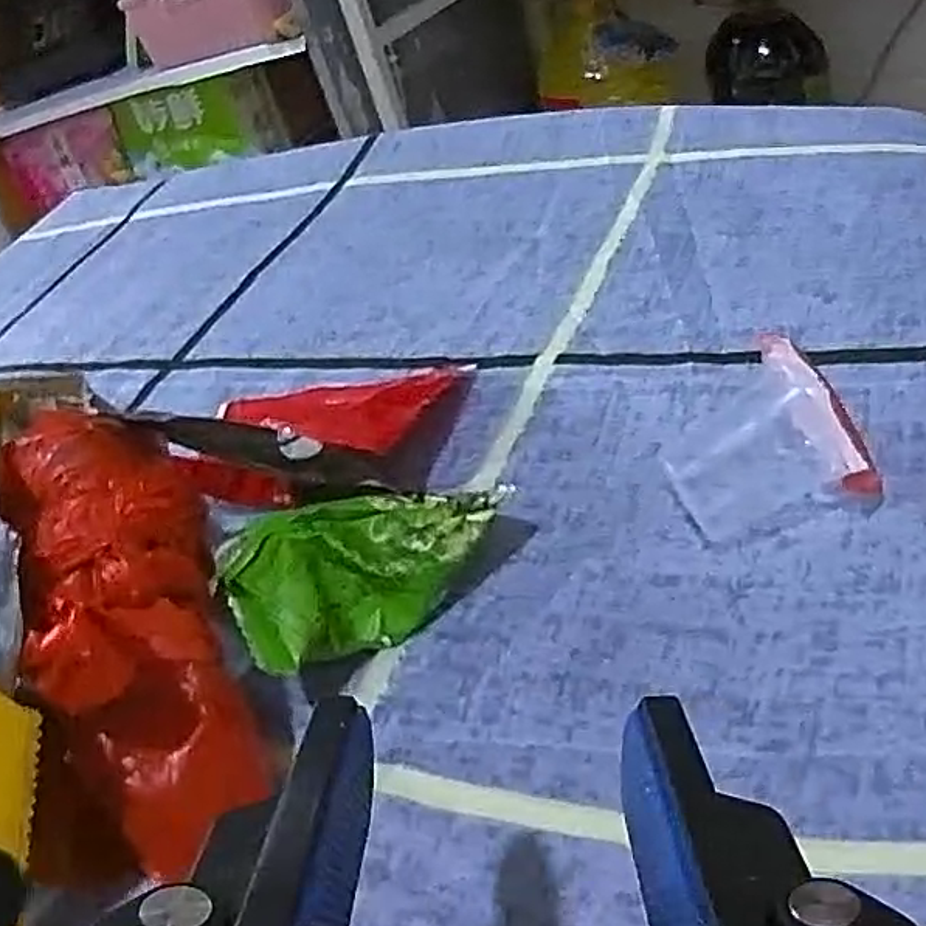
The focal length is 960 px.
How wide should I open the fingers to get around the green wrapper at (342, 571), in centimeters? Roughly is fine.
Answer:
Approx. 4 cm.
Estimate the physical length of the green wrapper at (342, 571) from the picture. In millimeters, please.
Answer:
Approx. 63 mm.
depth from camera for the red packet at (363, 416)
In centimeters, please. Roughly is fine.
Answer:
Approx. 28 cm.
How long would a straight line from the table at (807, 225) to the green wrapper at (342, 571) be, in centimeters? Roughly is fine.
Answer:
Approx. 22 cm.
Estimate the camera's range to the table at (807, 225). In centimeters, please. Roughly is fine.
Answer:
Approx. 33 cm.
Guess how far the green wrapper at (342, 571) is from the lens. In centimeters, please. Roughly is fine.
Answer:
Approx. 23 cm.
